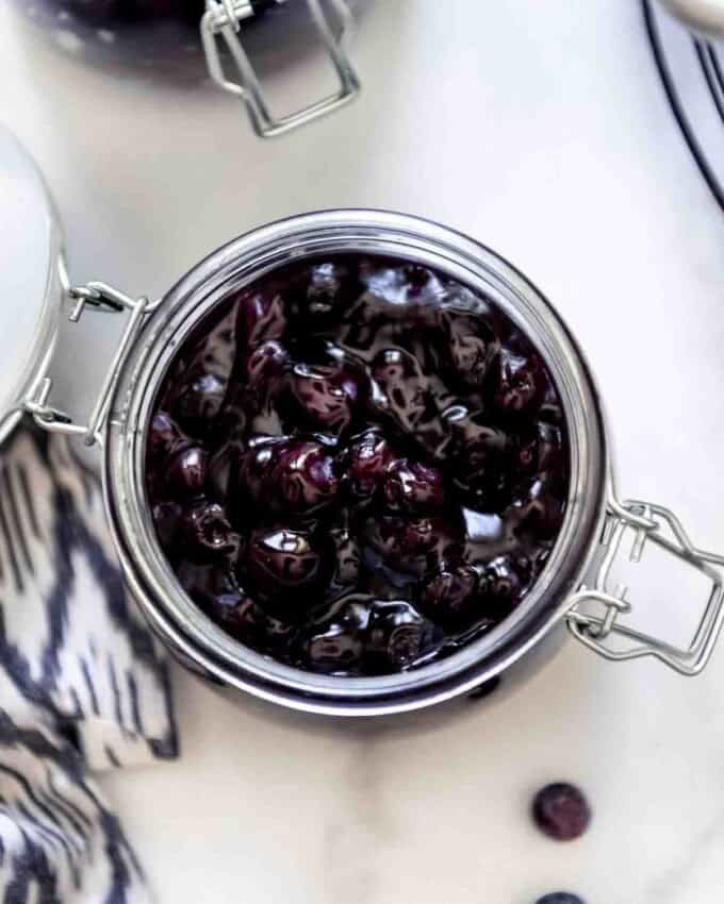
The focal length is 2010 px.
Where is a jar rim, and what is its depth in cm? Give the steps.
Location: (137, 418)
Endpoints: (303, 707), (397, 214)
Size in the image = √((397 - 303)² + (707 - 214)²) = 502 px
True size ≈ 9.7 cm
Depth = focal length · true size / size in the image = 2010 · 9.7 / 502 = 38.8 cm
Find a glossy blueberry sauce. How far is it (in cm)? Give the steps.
Location: (357, 466)
Endpoints: (149, 498), (564, 431)
Size in the image = √((564 - 149)² + (498 - 431)²) = 420 px
True size ≈ 8.2 cm
Depth = focal length · true size / size in the image = 2010 · 8.2 / 420 = 39.2 cm
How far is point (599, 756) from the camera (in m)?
0.427
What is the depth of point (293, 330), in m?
0.400
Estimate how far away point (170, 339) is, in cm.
39.7
